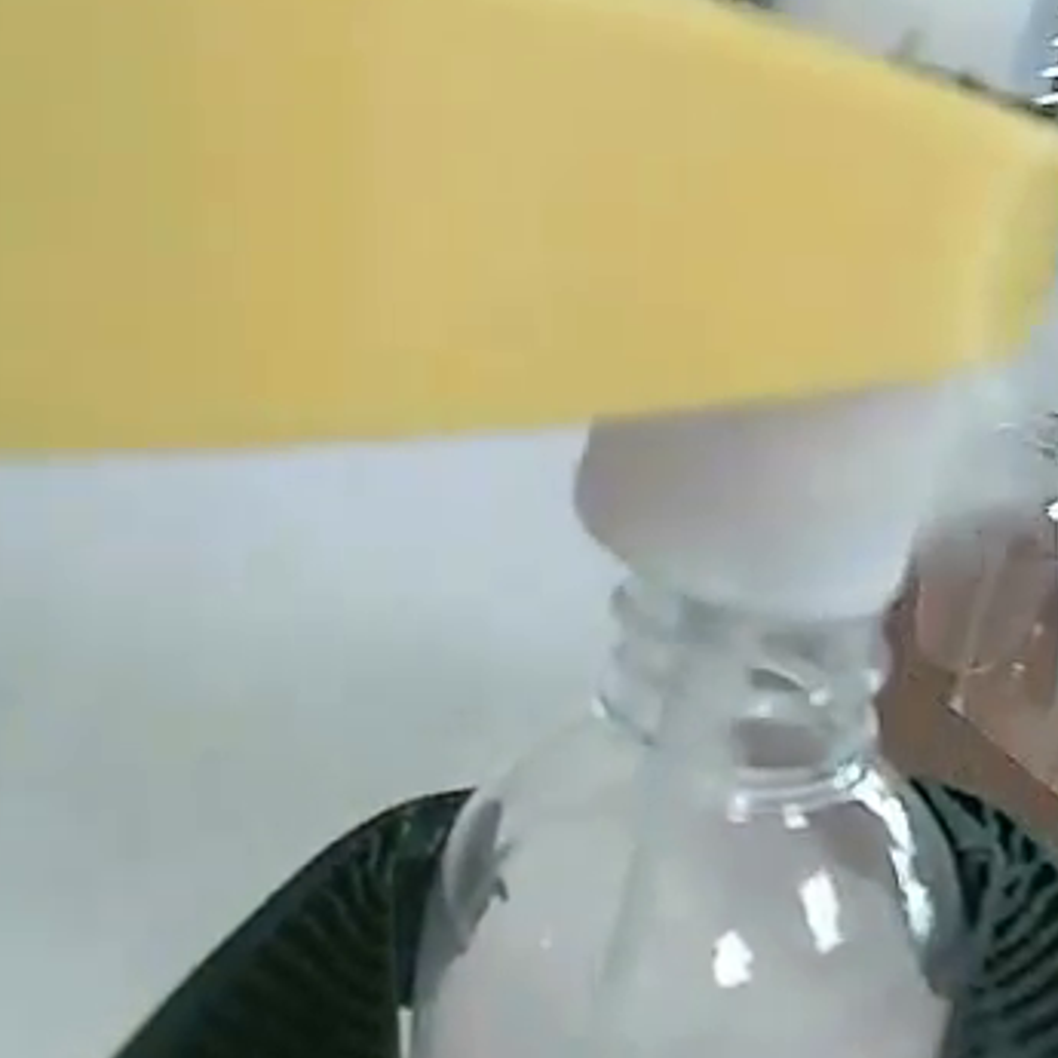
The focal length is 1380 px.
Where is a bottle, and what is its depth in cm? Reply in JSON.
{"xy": [691, 933], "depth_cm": 10.1}
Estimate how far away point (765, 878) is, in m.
0.101
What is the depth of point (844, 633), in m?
0.093
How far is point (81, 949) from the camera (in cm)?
27.3
